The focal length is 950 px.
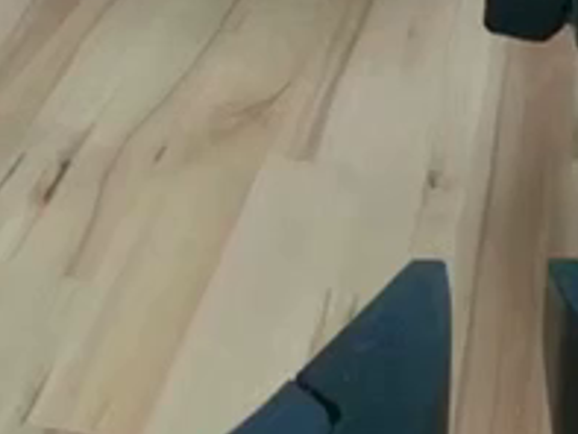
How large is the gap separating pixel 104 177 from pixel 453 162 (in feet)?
0.50

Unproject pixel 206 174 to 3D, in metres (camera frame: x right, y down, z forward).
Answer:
(-0.035, -0.019, 0.423)

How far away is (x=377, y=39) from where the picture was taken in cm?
49.9

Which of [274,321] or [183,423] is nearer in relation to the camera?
[183,423]

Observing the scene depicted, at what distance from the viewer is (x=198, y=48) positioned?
19.58 inches

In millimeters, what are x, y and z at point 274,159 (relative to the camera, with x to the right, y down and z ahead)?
(-6, -26, 428)

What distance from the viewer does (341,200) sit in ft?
1.33

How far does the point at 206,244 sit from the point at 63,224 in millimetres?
60

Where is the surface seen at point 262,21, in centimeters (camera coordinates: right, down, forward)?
(-1.3, -10.6, 51.3)

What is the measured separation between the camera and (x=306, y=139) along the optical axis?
0.44m

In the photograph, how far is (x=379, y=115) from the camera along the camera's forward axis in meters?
0.45

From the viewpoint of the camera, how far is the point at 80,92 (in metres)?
0.47

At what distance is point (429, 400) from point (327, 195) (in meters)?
0.34

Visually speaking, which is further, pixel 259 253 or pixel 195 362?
pixel 259 253

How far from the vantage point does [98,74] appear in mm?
481

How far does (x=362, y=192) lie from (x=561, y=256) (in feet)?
0.29

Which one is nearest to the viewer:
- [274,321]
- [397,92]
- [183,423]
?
[183,423]

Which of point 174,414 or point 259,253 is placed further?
point 259,253

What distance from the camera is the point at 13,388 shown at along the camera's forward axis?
0.34 meters

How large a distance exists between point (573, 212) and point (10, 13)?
0.32m

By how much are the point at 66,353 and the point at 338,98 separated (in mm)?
182

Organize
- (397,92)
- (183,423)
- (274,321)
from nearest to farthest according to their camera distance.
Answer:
(183,423), (274,321), (397,92)

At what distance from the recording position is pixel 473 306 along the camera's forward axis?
360mm
